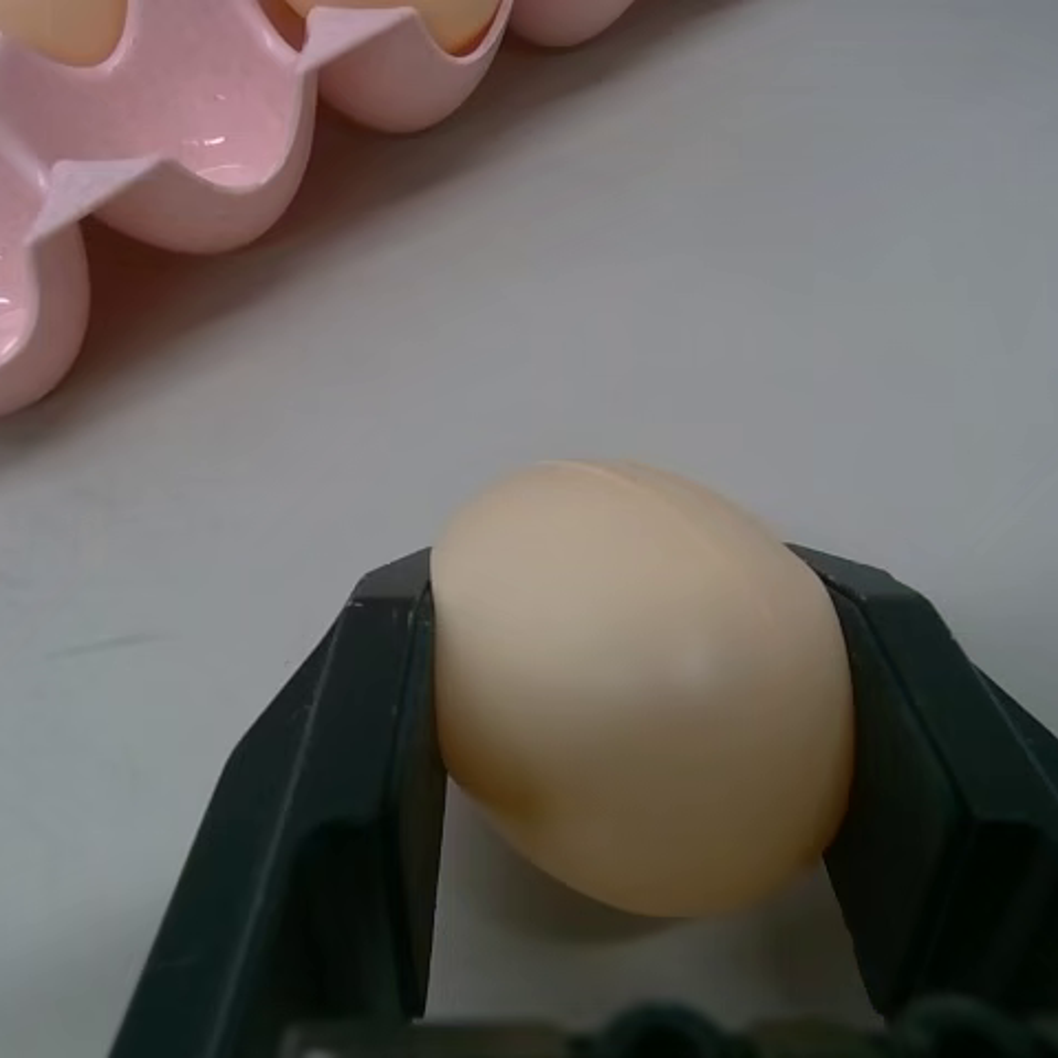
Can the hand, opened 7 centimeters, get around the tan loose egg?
yep
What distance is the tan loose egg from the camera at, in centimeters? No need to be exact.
around 7 centimeters
